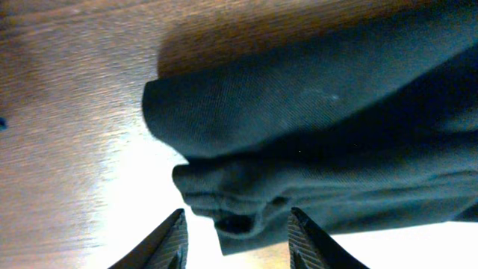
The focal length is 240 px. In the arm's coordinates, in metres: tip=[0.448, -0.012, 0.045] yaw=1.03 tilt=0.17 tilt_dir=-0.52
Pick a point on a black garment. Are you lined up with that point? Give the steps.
Black garment: pixel (326, 127)
Going straight down, the gripper lands at: (237, 187)
Offset right in the picture ≈ 0.038 m
Offset up in the picture ≈ 0.025 m
Picture right, in the arm's axes = (cos(yaw), sin(yaw)) = (cos(1.03), sin(1.03)) = (0.515, 0.857)
Picture up, in the arm's axes = (-sin(yaw), cos(yaw)) = (-0.857, 0.515)
Move = offset right × picture right + offset up × picture up = 0.038 × (0.515, 0.857) + 0.025 × (-0.857, 0.515) = (-0.002, 0.045) m
Target = tip + move = (0.448, -0.012) + (-0.002, 0.045) = (0.446, 0.033) m
Distance to move = √((-0.002)² + 0.045²) = 0.045 m
Lined up (within 0.02 m)? 0.045 ≥ 0.02, so no
